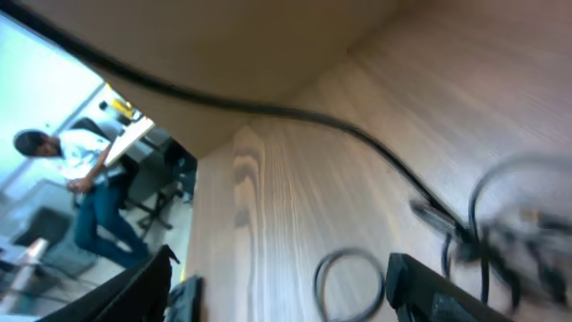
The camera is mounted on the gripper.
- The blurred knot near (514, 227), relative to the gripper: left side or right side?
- Right
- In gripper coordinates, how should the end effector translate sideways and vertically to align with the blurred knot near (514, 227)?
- Right 0.240 metres, down 0.116 metres
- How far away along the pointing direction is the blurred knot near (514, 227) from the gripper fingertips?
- 0.173 metres
